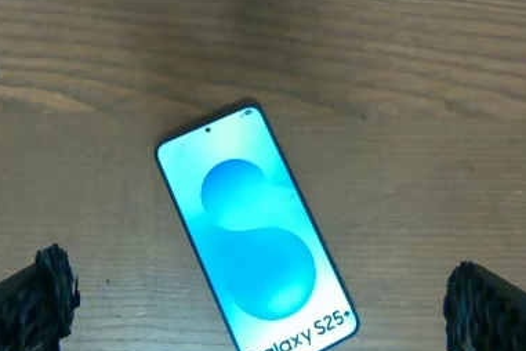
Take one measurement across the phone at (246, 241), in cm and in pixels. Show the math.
Real size ≈ 7.4 cm
Opposite edges: (201, 263), (310, 213)
Apparent size = √((310 - 201)² + (263 - 213)²) = 120 px
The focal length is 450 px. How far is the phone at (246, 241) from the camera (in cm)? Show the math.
Distance = focal length × real size / apparent size = 450 × 7.4 / 120 = 27.8 cm
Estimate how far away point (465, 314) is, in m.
0.090
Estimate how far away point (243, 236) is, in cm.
27.8
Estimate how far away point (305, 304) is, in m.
0.273
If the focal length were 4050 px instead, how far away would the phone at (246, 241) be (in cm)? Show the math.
Distance = focal length × real size / apparent size = 4050 × 7.4 / 120 = 249.8 cm
